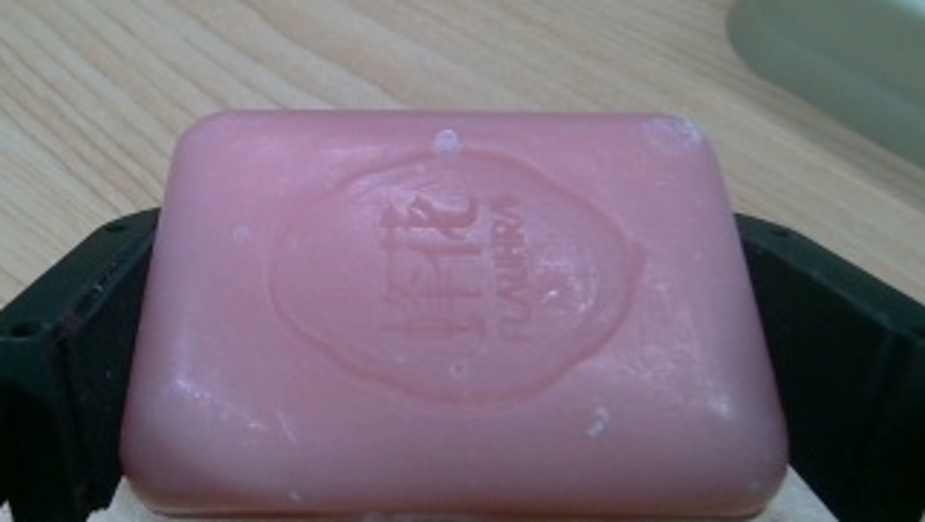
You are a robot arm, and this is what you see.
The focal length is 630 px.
For a 10 centimetres opening, is the pink soap bar narrow enough?
yes

Actual length of the pink soap bar, please. I need it in cm.
7.5 centimetres

farther from camera: the pink soap bar or the pale green soap dish?
the pale green soap dish

